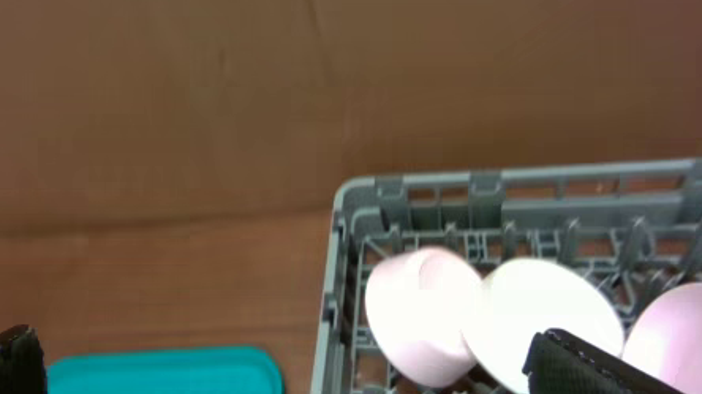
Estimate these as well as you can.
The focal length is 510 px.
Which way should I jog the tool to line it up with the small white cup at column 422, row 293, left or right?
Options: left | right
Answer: right
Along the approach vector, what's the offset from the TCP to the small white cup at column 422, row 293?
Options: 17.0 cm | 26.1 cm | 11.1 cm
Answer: 26.1 cm
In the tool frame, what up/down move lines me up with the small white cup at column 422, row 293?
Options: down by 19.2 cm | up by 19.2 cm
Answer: down by 19.2 cm
